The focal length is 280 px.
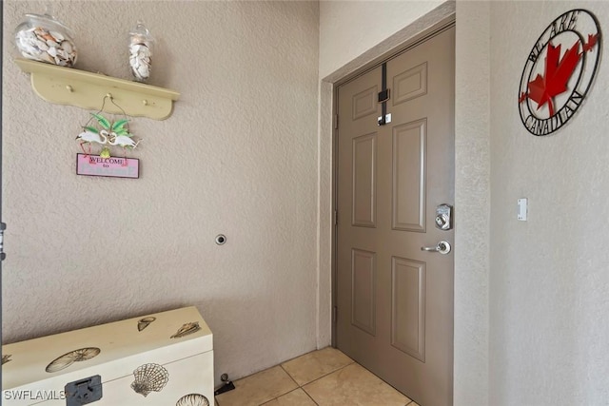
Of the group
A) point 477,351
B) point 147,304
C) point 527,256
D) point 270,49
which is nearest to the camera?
point 527,256

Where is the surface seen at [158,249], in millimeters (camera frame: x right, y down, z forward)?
(-811, 259, 1561)

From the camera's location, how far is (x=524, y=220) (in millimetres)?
1073

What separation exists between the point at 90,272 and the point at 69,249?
0.48ft

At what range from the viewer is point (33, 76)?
4.11 feet

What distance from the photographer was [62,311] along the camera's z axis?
1340 mm

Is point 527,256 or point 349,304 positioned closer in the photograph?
point 527,256

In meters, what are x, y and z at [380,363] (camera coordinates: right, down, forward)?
(0.50, 1.06, 1.85)

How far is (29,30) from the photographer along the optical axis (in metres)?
1.16

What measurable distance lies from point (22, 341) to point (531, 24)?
2456 millimetres

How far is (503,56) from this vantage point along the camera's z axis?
1.19 m

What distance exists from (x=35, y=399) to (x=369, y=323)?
167 centimetres

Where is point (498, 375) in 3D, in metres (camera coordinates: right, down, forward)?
(0.82, 0.73, 1.18)

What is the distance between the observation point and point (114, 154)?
144 centimetres

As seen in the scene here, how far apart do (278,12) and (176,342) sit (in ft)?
6.84

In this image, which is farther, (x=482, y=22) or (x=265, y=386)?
(x=265, y=386)

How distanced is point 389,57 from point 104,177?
5.81 feet

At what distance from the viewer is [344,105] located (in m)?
2.12

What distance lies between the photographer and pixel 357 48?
1.84 metres

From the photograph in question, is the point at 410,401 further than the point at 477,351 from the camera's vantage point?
Yes

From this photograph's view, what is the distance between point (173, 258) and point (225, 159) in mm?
657

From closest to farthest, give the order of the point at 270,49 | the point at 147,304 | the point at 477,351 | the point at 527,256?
the point at 527,256
the point at 477,351
the point at 147,304
the point at 270,49

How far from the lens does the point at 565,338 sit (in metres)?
0.93
